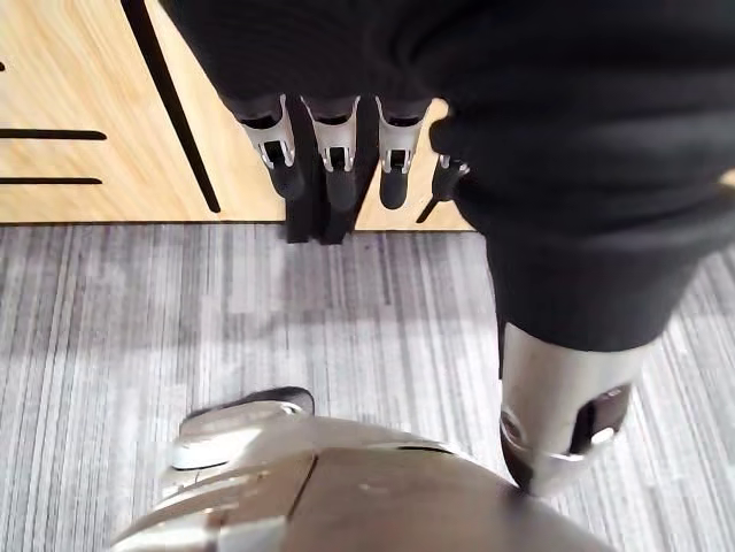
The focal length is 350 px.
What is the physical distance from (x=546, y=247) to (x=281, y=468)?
0.164 m

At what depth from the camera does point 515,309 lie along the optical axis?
8.7 cm

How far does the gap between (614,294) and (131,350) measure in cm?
73.1

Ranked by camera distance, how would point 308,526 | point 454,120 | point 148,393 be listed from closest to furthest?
point 454,120 → point 308,526 → point 148,393

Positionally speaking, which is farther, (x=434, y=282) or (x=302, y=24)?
(x=434, y=282)

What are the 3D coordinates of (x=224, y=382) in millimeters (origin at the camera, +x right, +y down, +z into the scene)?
(-270, 169, 611)

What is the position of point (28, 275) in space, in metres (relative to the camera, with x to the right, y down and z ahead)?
(-0.628, -0.020, 0.617)

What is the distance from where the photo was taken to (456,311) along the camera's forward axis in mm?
712

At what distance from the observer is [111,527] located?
0.532 meters

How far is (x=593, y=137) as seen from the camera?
5.0cm

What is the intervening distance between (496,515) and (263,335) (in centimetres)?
57.3

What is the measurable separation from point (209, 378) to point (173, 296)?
16.8cm

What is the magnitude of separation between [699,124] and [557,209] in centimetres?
2.1

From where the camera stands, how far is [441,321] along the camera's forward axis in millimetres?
705

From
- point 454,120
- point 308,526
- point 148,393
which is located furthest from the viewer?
point 148,393

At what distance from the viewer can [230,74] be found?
0.321 feet

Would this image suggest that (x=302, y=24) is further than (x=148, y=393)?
No

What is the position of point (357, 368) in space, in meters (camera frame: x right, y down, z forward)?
(-0.038, 0.157, 0.661)

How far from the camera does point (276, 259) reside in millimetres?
681

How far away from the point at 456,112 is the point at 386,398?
0.636 meters

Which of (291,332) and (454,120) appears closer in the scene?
(454,120)

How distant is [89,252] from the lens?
0.631 m

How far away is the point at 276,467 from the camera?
17.3cm
